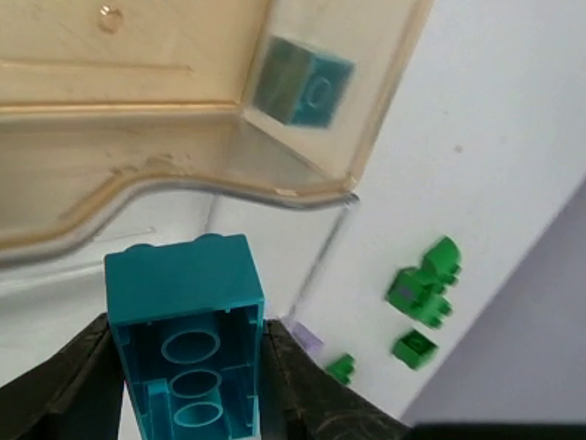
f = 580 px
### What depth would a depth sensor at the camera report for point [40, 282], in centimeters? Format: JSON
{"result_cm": 22.8}

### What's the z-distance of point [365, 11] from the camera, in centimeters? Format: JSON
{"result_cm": 21.9}

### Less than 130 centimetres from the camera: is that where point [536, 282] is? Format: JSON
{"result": true}

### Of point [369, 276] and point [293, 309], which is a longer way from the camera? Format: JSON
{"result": "point [369, 276]"}

